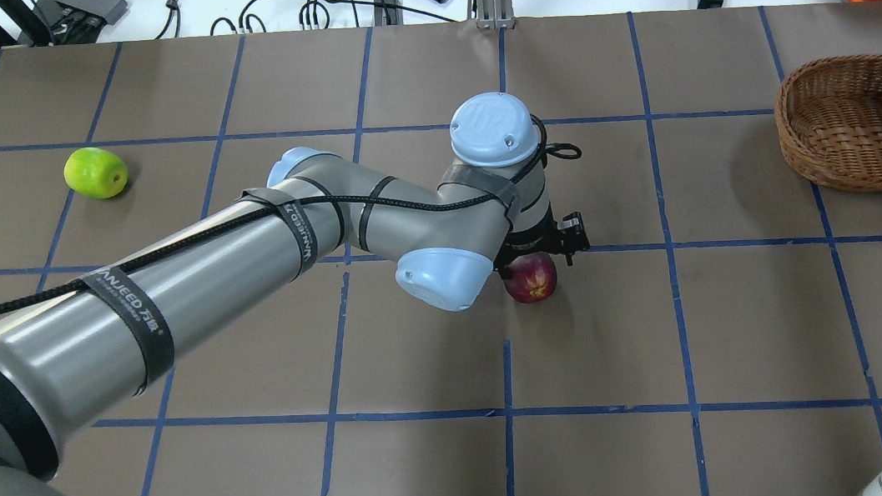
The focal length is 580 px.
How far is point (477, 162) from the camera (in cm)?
51.5
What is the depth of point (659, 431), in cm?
76.7
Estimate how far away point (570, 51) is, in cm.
103.7
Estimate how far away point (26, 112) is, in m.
1.053
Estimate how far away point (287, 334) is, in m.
0.849
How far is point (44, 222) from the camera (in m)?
0.952
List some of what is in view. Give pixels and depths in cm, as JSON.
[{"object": "black usb hub", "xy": [79, 15], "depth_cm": 122.7}]
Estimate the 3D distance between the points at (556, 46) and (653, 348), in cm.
56.8
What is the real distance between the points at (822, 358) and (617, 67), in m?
0.571
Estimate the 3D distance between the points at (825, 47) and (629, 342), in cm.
64.6
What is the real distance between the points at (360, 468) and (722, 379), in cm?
49.7
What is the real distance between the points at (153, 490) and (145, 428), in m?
0.087
